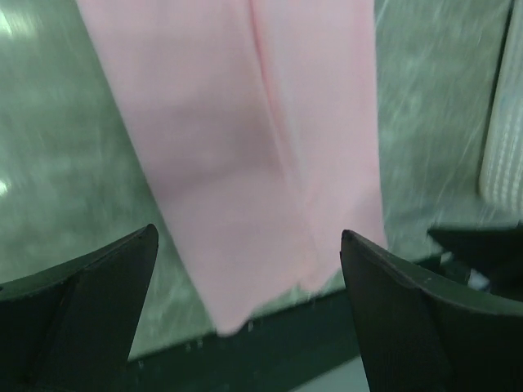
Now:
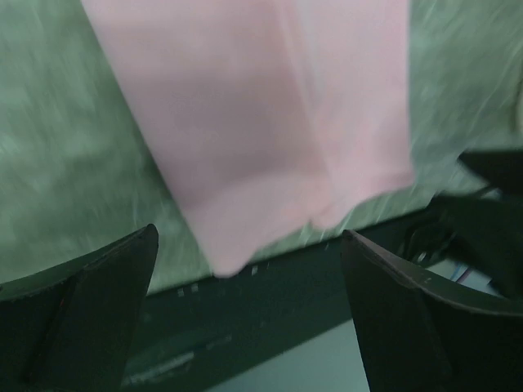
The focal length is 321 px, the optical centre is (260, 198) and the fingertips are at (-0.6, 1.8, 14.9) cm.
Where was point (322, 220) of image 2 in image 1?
[308, 283]
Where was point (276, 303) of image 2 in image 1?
[270, 355]
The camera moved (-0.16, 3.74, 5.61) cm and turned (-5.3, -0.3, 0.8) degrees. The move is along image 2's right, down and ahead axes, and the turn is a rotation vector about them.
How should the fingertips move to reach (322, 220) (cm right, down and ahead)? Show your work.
Same point in image 1: (308, 283)
Lens distortion: small
Corrected for the turn = (308, 283) rotated by (5.3, 0.3, -0.8) degrees = (310, 251)
Parallax in y = 251 − 220 = 31 px
Pixels from centre = 251 − 198 = 53 px
Depth = (focal length × move down − pixels from centre × move ahead) / parallax = (321 × 3.74 − 53 × 5.61) / 31 = (1200.54 − 297.33) / 31 = 903.21 / 31 = 29.1 cm
Right of the camera = (x − centre x) × depth / focal length = (322 − 260) × 29.1 / 321 = 5.6 cm
Down from the camera = (y − centre y) × depth / focal length = (220 − 198) × 29.1 / 321 = 2.0 cm
Offset = (right, down, depth) − fingertips = (5.6, 2.0, 29.1) − (-0.6, 1.8, 14.9) = (6.2, 0.2, 14.2) cm
Would closing now pinch that exact spot? no
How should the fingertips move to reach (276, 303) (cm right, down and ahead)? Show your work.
Same point in image 1: (270, 355)
Lens distortion: small, but there's too little parallax to triangulate reliably
Depth ≈ 29.8 cm
Right of the camera = (x − centre x) × depth / focal length = (276 − 260) × 29.8 / 321 = 1.5 cm
Down from the camera = (y − centre y) × depth / focal length = (303 − 198) × 29.8 / 321 = 9.7 cm
Offset = (right, down, depth) − fingertips = (1.5, 9.7, 29.8) − (-0.6, 1.8, 14.9) = (2.1, 7.9, 14.9) cm
Would closing now pinch that exact spot? no
